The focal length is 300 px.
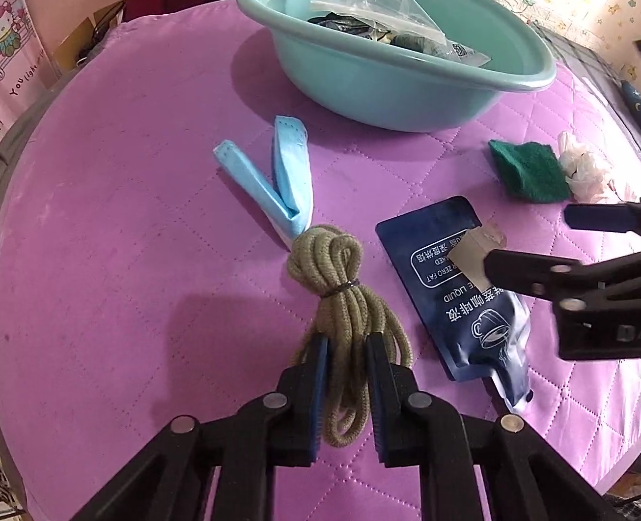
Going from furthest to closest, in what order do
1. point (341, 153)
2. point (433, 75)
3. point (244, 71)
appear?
point (244, 71), point (341, 153), point (433, 75)

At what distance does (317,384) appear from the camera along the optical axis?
0.286 feet

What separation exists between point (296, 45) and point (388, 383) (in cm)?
19.5

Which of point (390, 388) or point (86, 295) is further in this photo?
point (86, 295)

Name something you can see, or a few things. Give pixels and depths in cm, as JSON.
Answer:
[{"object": "round table", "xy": [103, 219], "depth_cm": 17.9}, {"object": "pouch", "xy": [453, 288], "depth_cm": 17.6}]

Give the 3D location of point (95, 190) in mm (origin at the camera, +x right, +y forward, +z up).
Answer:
(-180, 187, 55)

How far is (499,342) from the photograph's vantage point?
0.526 feet

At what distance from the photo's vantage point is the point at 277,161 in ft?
0.541

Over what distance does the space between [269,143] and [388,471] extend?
0.760 feet

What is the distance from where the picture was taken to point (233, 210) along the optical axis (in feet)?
0.622

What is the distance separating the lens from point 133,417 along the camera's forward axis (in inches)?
5.44

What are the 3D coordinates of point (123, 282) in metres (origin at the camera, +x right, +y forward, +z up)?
(-0.129, 0.166, -0.014)

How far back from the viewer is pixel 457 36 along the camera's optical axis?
0.816 ft

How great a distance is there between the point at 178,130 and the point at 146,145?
0.029m

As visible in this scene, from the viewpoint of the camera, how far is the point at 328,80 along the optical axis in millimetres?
177

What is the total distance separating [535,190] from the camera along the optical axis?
0.652 feet

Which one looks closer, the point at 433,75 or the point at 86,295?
the point at 433,75

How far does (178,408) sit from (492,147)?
295mm
